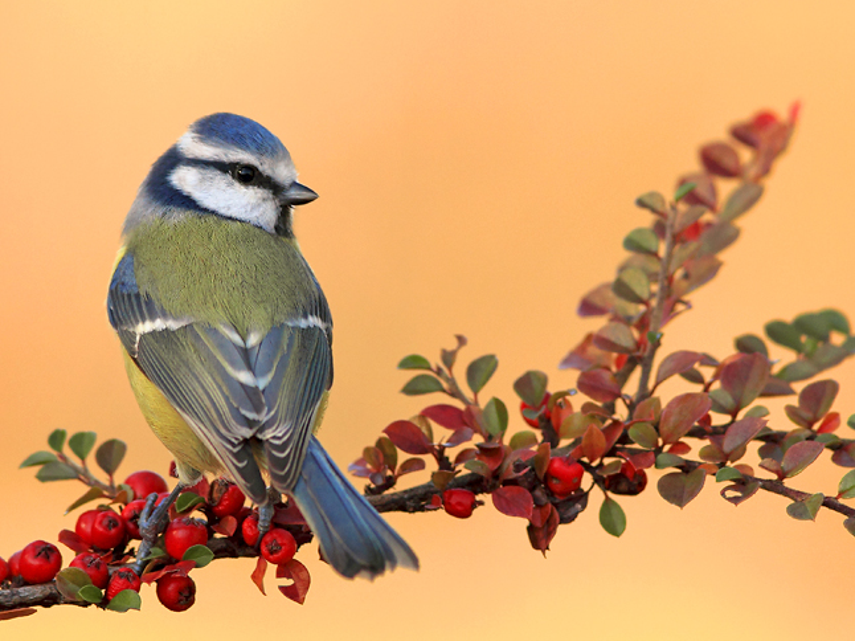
depth to point (555, 480) = 10.4 inches
foreground pick, point (628, 364) vs point (274, 327) = Point (628, 364)
the bird near (236, 335) / point (555, 480) distance = 4.3 inches
depth at the bird = 13.7 inches
lens-to-point (253, 407) distance = 13.0 inches
line length point (274, 327) to point (253, 407) = 1.1 inches
